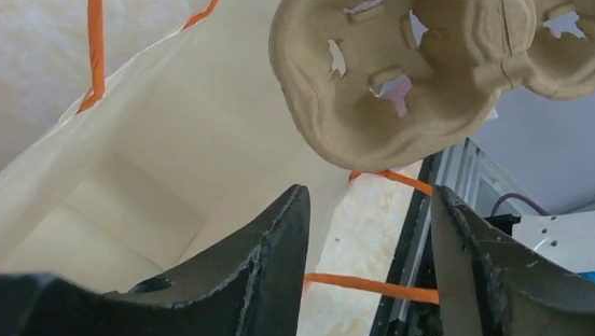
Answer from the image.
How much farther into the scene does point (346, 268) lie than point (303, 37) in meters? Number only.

0.355

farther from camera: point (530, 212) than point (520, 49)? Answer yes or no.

yes

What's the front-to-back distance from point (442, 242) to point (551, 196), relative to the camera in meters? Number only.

0.732

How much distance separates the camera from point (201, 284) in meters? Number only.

0.077

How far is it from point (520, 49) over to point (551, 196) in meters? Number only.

0.760

